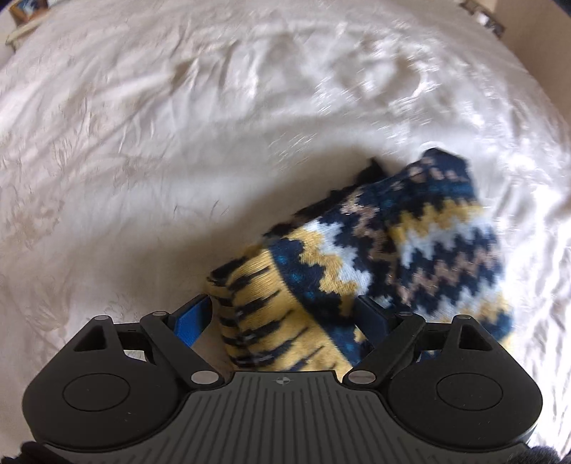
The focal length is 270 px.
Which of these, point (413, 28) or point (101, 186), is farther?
point (413, 28)

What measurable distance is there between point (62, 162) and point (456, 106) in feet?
1.676

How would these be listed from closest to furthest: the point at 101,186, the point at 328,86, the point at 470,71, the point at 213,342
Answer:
the point at 213,342 < the point at 101,186 < the point at 328,86 < the point at 470,71

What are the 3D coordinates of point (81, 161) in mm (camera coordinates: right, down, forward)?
(-182, -69, 182)

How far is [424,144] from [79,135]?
36.8cm

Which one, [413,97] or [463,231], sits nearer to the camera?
[463,231]

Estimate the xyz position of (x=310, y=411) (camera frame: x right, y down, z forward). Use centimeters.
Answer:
(0.6, 3.9, 5.0)

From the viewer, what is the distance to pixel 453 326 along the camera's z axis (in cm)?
7.6

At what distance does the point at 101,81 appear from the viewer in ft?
0.728

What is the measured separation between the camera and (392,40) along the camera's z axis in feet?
1.201

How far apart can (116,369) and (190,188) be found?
15.4 cm

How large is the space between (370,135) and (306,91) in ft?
0.275

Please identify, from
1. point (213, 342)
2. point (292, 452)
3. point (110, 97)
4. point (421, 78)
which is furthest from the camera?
point (421, 78)

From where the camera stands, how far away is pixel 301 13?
35.1 centimetres

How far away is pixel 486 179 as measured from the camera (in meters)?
0.261

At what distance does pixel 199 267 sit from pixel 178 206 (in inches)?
1.91

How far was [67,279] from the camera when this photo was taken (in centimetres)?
14.7

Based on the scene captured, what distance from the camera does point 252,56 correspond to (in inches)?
10.53

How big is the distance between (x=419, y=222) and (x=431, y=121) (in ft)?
0.654

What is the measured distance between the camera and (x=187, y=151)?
201 millimetres

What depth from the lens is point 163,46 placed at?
260 millimetres

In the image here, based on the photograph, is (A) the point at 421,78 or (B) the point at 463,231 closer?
(B) the point at 463,231

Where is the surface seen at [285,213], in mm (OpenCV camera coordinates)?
(2, -18, 193)
